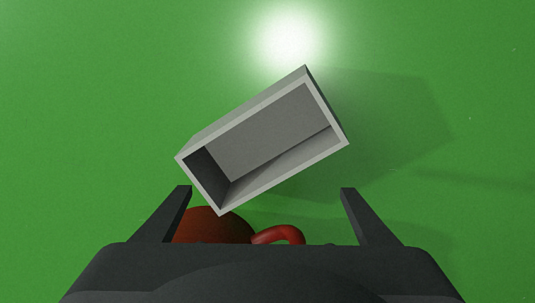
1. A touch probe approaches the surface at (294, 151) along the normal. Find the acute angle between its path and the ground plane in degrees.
0 deg
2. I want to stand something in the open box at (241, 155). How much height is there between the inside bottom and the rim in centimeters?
3.8 cm
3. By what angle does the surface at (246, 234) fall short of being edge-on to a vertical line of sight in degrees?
9 deg
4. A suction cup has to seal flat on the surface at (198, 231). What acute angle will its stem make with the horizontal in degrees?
7 deg
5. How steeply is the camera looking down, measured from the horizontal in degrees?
70 deg
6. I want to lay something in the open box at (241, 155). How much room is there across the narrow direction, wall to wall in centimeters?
3.7 cm
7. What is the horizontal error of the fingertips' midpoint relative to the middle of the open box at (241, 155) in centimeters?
1.0 cm
